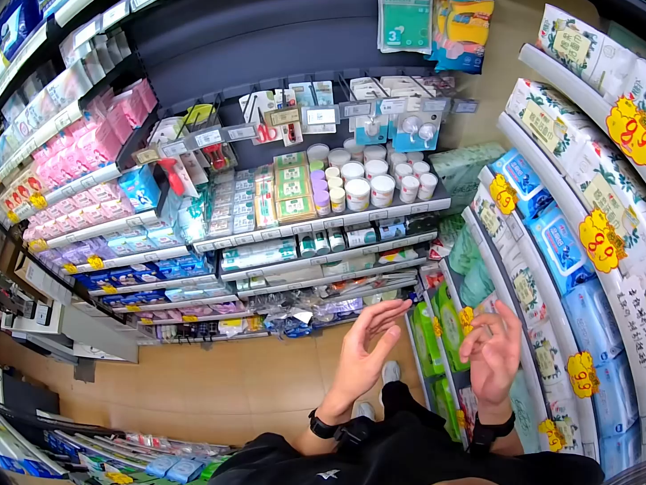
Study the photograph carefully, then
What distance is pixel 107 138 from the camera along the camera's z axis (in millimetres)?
494

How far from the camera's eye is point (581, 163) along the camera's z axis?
288mm

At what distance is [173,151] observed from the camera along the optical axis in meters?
0.568

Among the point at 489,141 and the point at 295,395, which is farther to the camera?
the point at 295,395

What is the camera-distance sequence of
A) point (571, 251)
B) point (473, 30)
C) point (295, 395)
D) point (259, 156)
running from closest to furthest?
point (571, 251) → point (473, 30) → point (259, 156) → point (295, 395)

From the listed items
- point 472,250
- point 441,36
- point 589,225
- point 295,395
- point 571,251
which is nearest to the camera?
point 589,225

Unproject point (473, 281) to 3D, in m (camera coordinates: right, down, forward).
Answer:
(0.514, 0.140, 0.844)

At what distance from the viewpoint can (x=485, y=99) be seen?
29.65 inches

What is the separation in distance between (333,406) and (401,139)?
67.3 cm

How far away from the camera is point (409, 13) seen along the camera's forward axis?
1.593 ft

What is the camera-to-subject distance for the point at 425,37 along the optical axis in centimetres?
53.7

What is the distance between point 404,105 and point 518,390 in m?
0.847

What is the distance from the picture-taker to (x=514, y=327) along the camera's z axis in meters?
0.272

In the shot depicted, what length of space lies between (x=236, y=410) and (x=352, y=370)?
1520 mm

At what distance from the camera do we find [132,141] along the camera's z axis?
0.585 m

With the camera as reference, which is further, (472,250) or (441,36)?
(472,250)

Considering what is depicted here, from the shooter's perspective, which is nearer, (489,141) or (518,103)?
(518,103)

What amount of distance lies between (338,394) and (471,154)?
967mm

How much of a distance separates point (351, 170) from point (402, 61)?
0.389 meters

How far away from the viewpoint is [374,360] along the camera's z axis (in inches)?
12.87

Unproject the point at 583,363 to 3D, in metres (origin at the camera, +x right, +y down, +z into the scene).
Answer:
(0.492, 0.245, 0.311)

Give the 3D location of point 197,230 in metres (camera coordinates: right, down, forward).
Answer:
(-0.415, -0.036, 0.847)

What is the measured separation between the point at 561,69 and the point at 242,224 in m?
0.909
